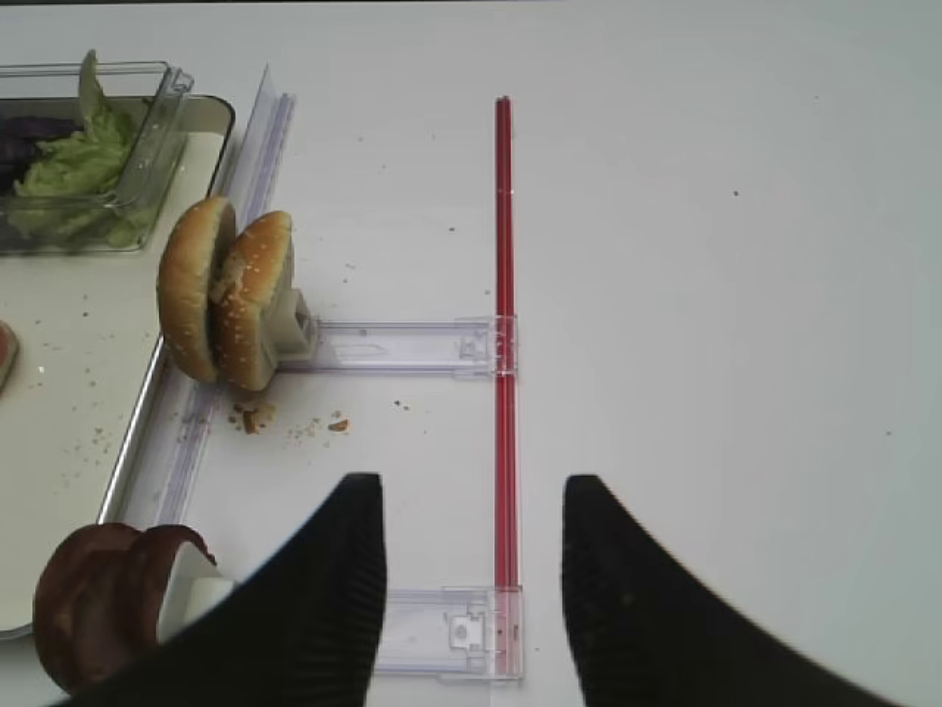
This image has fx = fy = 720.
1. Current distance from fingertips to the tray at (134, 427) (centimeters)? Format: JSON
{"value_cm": 31}
